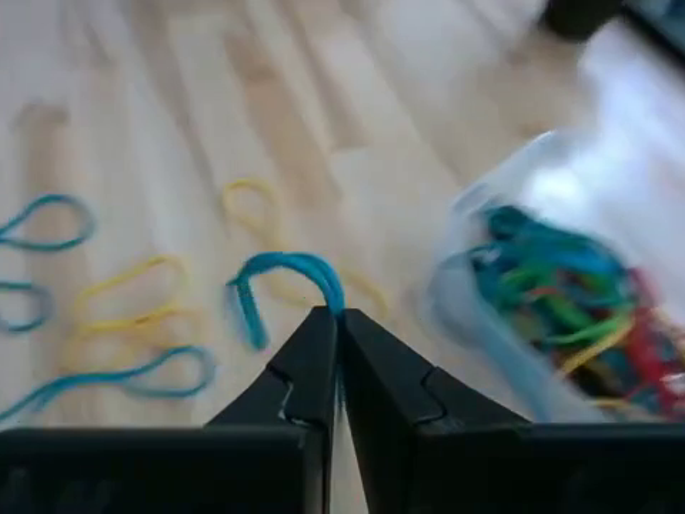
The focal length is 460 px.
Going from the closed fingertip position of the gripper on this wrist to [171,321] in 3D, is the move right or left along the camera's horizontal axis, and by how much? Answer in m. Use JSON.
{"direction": "left", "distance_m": 0.100}

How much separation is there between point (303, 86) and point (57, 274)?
248mm

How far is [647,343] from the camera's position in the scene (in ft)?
0.831

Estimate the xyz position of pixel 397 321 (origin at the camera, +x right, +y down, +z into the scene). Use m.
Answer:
(0.033, 0.040, 0.293)

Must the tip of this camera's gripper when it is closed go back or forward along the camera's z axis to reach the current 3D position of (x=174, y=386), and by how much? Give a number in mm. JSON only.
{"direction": "forward", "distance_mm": 133}

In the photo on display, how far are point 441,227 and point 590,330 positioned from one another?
0.403 feet

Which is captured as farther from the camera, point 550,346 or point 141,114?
point 141,114

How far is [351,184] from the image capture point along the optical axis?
34.7 cm

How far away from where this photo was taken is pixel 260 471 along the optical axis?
0.034 meters

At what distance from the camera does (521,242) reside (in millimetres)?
290

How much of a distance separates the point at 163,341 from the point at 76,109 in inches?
8.01

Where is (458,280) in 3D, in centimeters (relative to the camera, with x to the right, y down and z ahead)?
(7.1, 1.4, 29.3)

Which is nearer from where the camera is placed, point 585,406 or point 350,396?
point 350,396

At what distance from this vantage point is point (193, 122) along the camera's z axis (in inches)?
13.74

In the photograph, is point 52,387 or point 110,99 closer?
point 52,387

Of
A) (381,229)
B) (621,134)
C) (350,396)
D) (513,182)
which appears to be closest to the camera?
(350,396)

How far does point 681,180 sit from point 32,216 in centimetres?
51.4

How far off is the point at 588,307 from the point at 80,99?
37.3cm

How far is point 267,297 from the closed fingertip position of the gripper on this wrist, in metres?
0.179

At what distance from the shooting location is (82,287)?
26.0cm

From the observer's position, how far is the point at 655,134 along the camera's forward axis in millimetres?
458

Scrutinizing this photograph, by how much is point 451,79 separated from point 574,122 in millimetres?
119

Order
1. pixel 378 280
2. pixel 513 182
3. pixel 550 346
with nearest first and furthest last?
1. pixel 550 346
2. pixel 378 280
3. pixel 513 182

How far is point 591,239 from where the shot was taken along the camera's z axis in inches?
11.59

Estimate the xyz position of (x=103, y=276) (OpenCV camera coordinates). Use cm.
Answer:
(-14.3, 1.1, 26.6)

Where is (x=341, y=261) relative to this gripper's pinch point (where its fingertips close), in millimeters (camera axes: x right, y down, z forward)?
(-2, -15, 198)

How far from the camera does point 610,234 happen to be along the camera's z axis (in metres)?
0.373
